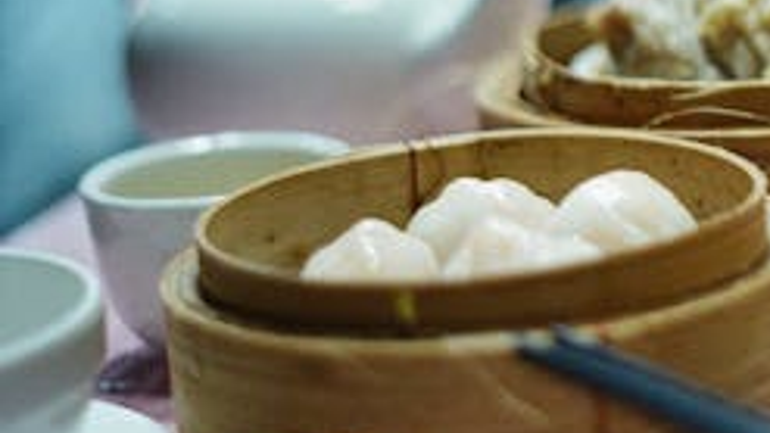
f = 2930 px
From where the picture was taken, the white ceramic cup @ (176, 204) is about 80.3 cm away.
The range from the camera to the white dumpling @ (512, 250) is 70.6 cm.
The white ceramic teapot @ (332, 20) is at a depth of 96.2 cm.
